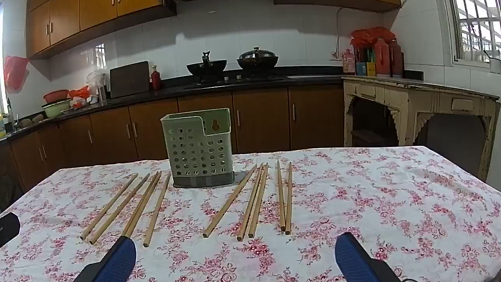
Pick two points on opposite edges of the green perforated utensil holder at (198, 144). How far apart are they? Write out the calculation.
Actual size: about 12.8 cm
Edges: (167, 152), (231, 145)
Size in the image = sqrt((231 - 167)^2 + (152 - 145)^2) = 64 px
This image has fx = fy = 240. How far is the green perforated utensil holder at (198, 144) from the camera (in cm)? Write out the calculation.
Distance from the camera = focal length * actual size / size in the image = 240 * 12.8 / 64 = 48.0 cm
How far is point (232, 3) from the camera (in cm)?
182.2
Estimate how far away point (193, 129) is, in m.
0.443
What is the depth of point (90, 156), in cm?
177.3
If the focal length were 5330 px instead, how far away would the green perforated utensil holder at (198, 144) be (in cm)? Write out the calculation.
Distance from the camera = focal length * actual size / size in the image = 5330 * 12.8 / 64 = 1066.0 cm
